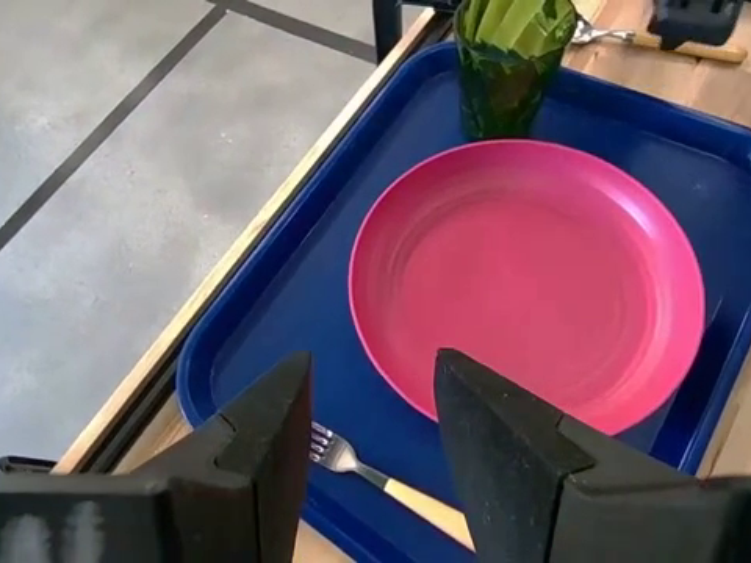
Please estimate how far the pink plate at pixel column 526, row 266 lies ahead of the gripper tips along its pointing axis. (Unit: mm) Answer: 295 mm.
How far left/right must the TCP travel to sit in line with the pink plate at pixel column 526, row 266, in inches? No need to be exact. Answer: Right by 6 in.
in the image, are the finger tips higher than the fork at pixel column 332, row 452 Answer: Yes.
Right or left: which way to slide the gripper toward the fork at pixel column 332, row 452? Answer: Left.
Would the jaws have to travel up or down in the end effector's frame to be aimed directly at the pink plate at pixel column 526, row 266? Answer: Down.
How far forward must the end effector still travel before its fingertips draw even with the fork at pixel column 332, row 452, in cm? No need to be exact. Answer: 21 cm.
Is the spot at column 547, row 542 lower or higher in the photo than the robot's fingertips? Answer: Lower.
